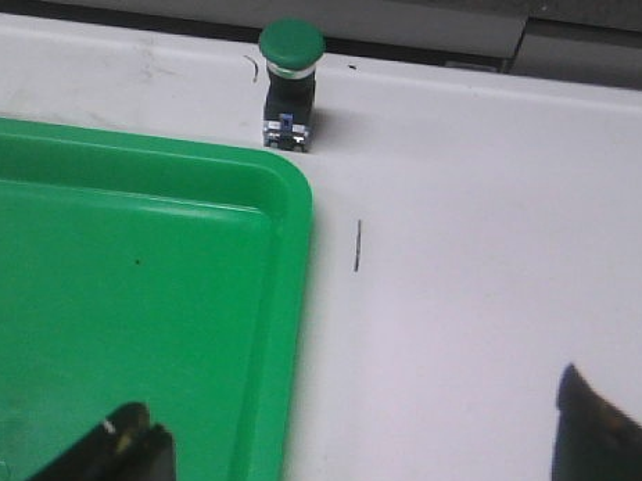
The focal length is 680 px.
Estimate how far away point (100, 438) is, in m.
0.097
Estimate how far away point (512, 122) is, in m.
0.483
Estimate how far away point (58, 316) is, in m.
0.363
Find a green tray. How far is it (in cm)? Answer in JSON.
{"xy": [92, 270], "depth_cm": 37.9}
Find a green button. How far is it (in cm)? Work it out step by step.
Location: (291, 42)
Endpoints: (259, 44), (323, 44)
Size in the image = 323 - 259 = 64 px
Physical size ~ 3.6 cm
Distance = focal length * physical size / size in the image = 680 * 3.6 / 64 = 38.2 cm
